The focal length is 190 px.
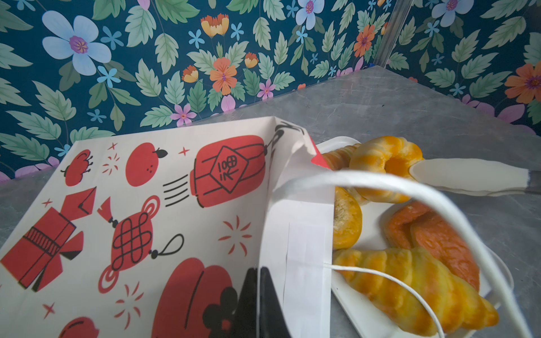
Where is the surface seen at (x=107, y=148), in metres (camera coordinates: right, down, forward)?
(-0.165, -0.024, 0.204)

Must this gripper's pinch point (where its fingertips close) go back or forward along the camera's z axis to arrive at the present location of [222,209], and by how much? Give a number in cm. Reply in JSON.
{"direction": "forward", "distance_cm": 3.7}

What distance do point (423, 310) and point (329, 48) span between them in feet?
2.030

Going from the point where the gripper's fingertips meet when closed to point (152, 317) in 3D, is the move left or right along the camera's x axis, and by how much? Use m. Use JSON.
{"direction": "left", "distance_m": 0.064}

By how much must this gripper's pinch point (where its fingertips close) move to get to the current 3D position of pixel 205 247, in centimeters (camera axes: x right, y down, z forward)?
(-3.5, -0.5, 2.8)

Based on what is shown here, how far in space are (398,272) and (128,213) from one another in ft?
0.877

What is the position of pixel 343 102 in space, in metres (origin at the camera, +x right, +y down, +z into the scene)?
(0.232, -0.178, 0.520)

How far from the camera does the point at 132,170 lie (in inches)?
7.13

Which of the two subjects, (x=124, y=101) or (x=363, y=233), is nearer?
(x=363, y=233)

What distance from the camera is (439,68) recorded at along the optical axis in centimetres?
57.3

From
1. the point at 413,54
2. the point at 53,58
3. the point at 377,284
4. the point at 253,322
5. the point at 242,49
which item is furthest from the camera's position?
the point at 413,54

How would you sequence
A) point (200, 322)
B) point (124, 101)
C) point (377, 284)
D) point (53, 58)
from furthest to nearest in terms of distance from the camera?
point (124, 101), point (53, 58), point (377, 284), point (200, 322)

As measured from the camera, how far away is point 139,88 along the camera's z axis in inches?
15.98

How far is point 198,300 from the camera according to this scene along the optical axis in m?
0.109

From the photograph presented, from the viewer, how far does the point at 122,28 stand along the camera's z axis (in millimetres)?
341

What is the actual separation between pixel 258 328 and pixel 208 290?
0.185 ft

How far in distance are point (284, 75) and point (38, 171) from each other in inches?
24.47

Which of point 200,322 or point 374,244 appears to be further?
point 374,244

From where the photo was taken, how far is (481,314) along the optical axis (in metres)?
0.179

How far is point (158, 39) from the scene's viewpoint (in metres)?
0.374

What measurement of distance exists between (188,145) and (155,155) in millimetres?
38

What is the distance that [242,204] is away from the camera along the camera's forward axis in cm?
12.7

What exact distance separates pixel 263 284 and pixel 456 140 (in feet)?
1.822

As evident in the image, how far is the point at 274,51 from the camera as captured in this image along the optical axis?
0.499 metres

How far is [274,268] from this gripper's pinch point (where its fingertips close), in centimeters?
4.8

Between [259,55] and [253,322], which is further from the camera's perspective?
[259,55]

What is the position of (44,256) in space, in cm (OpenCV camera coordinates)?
(-18.4, 6.7, 16.0)
